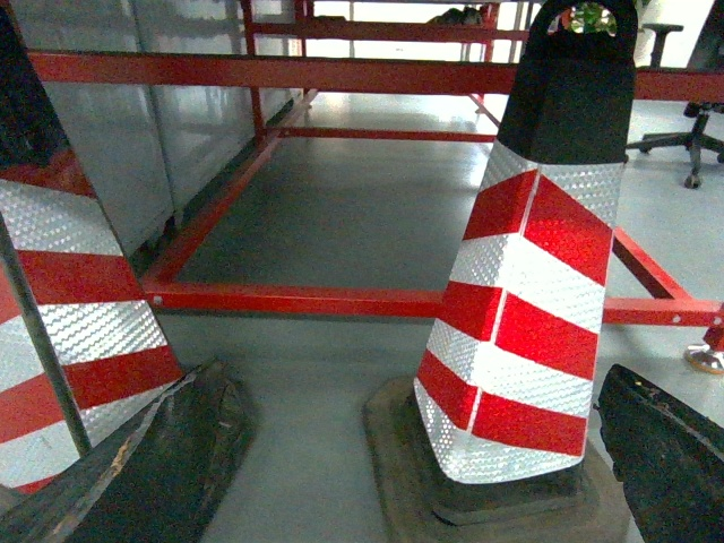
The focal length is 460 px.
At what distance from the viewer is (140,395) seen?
1.845ft

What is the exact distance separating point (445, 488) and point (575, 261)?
344 millimetres

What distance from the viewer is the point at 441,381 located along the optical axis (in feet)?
2.035

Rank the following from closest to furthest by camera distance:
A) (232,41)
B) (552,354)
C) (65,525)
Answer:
(65,525) < (552,354) < (232,41)

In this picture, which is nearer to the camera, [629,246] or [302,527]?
[302,527]

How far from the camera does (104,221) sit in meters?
0.513

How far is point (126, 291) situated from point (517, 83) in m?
0.494

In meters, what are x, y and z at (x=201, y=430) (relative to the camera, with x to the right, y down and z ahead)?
(-0.033, 0.029, 0.088)

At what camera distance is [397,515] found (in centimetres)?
62.8

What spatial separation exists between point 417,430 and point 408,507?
11.7 cm

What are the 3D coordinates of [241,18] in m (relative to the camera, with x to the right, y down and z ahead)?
(-0.514, -1.037, 1.781)

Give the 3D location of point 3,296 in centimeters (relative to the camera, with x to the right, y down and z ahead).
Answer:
(-34.1, 1.3, 42.1)

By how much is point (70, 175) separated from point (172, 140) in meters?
0.866

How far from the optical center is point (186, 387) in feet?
0.278

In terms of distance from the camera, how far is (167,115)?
1226 millimetres

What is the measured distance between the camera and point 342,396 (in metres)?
0.841

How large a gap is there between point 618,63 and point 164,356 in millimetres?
615

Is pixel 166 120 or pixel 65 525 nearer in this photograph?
pixel 65 525

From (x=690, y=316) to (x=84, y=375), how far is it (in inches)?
39.28

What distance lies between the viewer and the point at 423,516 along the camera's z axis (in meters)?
0.626

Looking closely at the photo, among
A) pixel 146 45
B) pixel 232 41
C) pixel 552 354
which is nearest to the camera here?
pixel 552 354

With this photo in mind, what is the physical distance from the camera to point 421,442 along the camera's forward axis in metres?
0.695

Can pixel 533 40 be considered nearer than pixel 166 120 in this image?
Yes
